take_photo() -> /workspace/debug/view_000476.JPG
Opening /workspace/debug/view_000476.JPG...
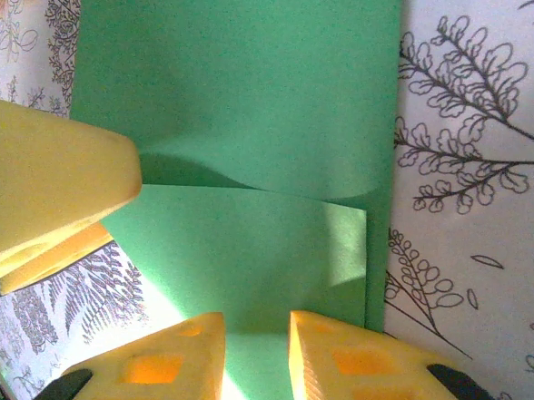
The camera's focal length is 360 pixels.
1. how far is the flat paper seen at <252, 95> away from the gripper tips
0.060m
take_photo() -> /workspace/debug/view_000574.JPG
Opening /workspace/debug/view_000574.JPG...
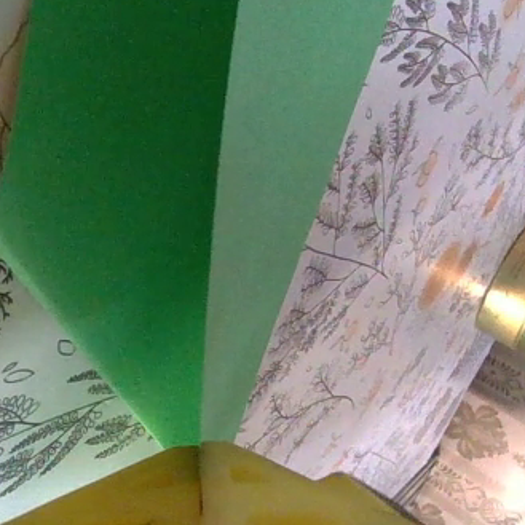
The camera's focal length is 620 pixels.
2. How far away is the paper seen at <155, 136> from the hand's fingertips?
0.051m
